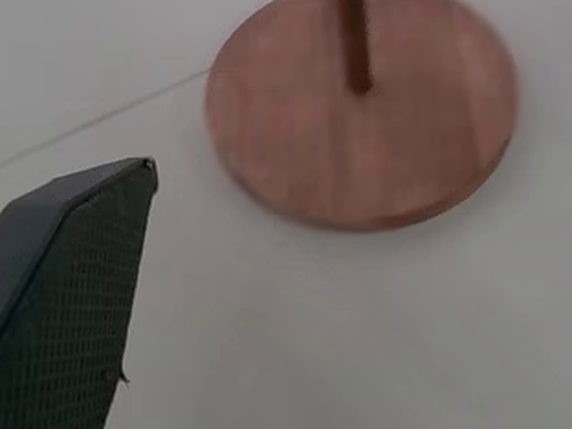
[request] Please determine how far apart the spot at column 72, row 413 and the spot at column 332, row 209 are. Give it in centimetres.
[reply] Straight line: 22.9 centimeters.
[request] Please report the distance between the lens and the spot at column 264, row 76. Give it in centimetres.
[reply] Its depth is about 34.0 centimeters.
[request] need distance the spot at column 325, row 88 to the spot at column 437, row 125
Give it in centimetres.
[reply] The distance is about 5.5 centimeters.
